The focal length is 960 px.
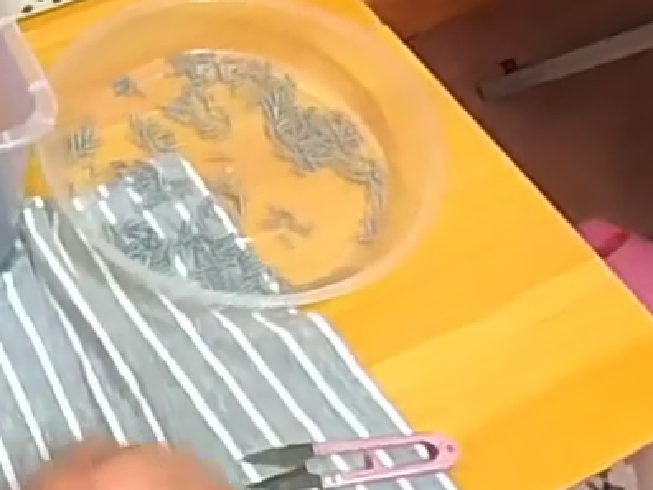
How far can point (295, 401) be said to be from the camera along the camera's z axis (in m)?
0.514

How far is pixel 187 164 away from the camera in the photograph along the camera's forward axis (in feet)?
1.885

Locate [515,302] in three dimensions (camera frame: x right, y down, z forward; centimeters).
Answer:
(10.0, 3.1, 59.0)

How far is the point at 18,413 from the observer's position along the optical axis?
0.475 meters

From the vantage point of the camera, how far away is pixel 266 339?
52.3 centimetres

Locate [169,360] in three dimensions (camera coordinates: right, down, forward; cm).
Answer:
(-8.5, 6.1, 50.7)

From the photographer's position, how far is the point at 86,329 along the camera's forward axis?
49.6 cm

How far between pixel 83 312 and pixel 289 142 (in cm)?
17.8

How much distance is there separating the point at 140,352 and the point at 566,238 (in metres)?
0.260

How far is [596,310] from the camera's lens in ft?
1.922

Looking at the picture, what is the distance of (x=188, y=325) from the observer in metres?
0.518

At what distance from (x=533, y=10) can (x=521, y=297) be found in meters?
0.797

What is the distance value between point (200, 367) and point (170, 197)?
4.24 inches

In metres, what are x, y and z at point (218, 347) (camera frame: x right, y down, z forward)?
(-0.060, 0.055, 0.519)

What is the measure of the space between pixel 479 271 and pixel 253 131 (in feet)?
0.507

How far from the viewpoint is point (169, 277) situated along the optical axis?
20.86 inches

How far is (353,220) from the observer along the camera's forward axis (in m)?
0.585
